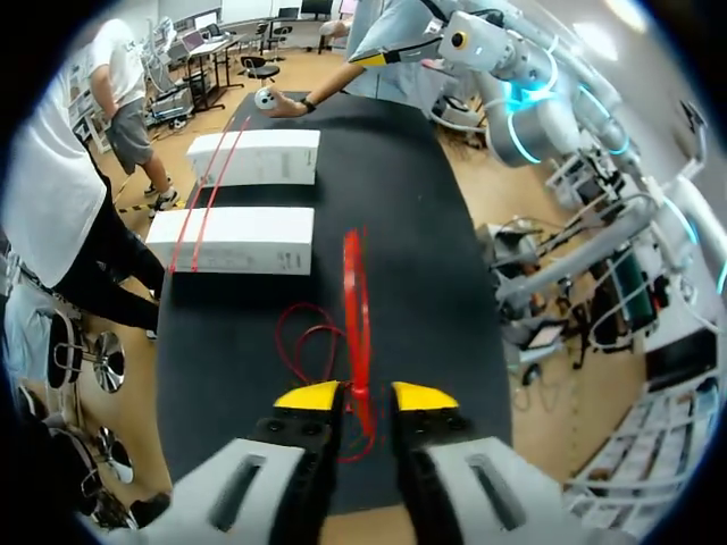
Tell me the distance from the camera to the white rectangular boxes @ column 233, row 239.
28.9 centimeters

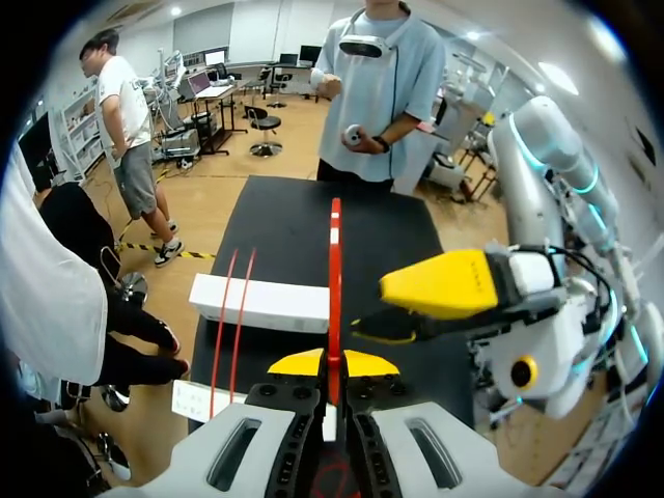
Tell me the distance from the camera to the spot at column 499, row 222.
237.7 centimeters

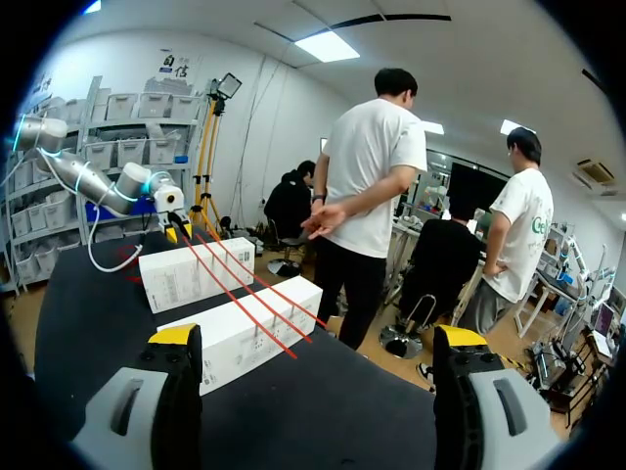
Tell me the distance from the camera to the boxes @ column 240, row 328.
23.9 centimeters

